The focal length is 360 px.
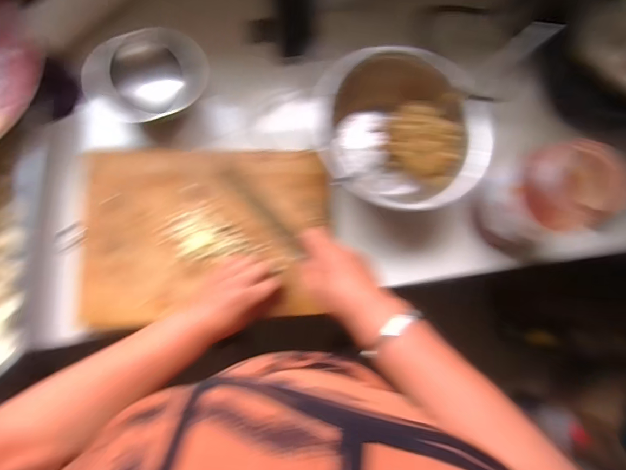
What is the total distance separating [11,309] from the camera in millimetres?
464

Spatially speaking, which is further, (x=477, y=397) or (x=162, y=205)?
(x=162, y=205)

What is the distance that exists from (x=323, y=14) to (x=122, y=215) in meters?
0.46

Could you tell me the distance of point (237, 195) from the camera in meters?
0.54

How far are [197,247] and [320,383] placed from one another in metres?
0.31

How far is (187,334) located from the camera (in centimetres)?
42.4

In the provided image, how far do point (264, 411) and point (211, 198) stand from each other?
36.8 cm

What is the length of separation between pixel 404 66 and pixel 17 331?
64.5cm

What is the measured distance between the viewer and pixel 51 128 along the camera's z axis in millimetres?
493

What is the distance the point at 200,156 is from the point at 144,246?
0.502 feet

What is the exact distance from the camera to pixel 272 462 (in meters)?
0.20

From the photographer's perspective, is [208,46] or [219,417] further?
[208,46]

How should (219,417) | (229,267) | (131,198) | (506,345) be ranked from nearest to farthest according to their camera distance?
(219,417)
(229,267)
(131,198)
(506,345)

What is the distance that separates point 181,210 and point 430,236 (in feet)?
1.29

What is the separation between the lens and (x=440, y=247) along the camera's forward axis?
60.1 centimetres

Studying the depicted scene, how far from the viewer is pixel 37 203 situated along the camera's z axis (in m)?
0.48

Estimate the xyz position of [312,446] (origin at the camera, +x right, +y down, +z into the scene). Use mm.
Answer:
(0, 124, 213)

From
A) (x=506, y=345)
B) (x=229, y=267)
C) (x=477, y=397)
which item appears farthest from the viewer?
(x=506, y=345)

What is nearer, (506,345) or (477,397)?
(477,397)

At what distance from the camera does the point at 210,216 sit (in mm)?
529

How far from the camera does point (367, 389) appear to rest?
0.30 m

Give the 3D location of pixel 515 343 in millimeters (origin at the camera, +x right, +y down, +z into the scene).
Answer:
(736, 393, 1320)

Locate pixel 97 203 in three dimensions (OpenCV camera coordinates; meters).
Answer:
(-0.300, -0.044, 0.503)
